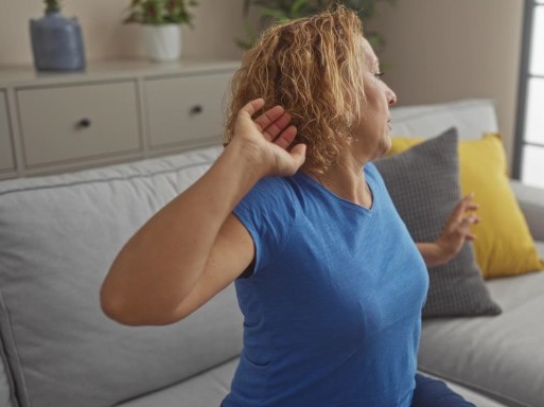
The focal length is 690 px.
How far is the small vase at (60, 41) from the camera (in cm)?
270.5
